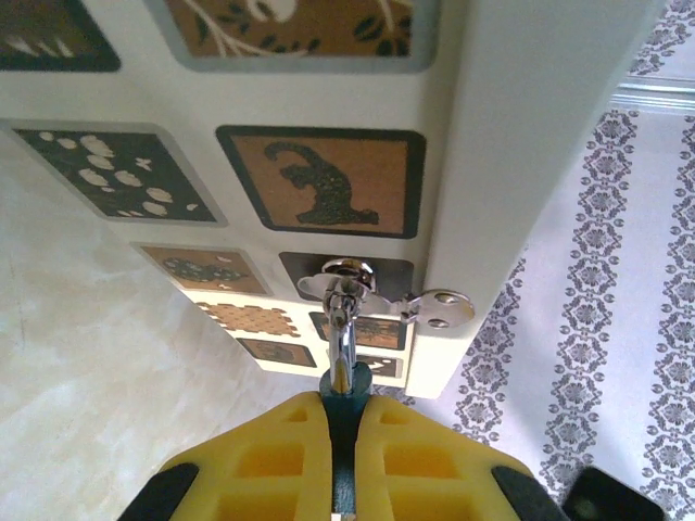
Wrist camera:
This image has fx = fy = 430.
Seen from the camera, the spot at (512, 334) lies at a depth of 663 millimetres.
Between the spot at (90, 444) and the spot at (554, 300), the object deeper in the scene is the spot at (554, 300).
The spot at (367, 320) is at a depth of 114 millimetres.
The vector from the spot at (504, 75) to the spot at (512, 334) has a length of 680 millimetres.
